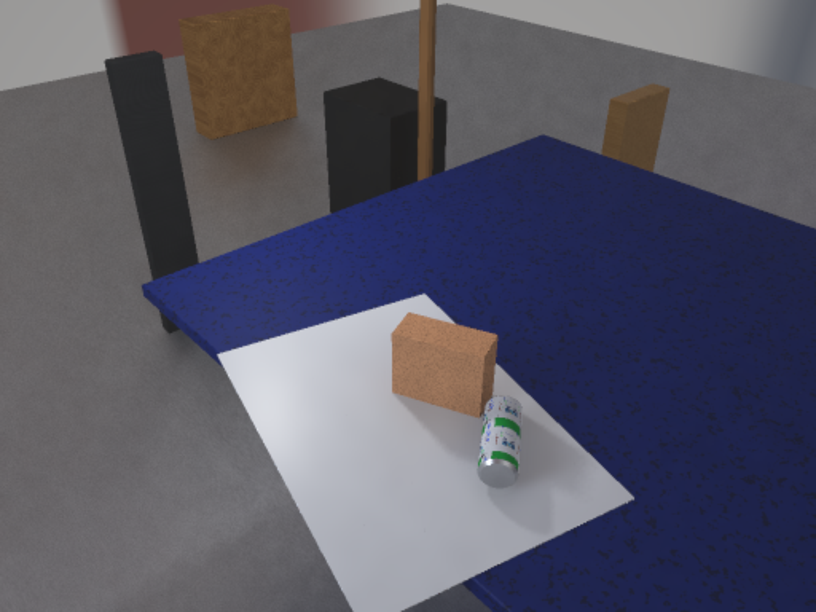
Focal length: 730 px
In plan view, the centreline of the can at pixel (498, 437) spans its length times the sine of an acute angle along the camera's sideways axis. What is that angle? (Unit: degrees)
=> 9 degrees
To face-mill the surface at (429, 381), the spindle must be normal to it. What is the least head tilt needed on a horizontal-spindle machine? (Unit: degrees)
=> 0 degrees
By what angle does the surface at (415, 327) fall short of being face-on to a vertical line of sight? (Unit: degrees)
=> 0 degrees
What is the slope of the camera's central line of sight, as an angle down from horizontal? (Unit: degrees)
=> 34 degrees
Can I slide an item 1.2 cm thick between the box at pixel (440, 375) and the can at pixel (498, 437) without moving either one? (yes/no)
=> No
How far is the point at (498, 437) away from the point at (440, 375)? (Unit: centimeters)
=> 14.0 cm
